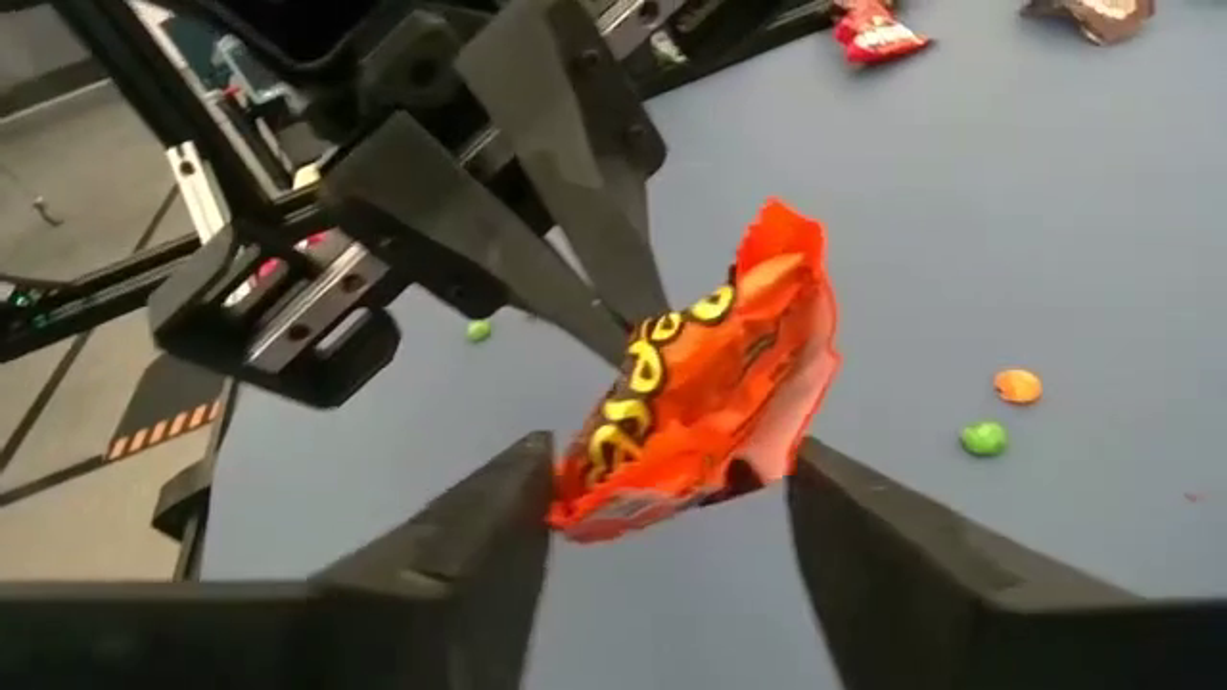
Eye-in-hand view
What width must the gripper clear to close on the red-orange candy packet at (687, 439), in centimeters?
3.0
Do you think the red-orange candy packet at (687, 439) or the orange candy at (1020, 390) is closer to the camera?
red-orange candy packet
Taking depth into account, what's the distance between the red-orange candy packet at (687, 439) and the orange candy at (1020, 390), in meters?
0.217
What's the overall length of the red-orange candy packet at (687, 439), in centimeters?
5.5
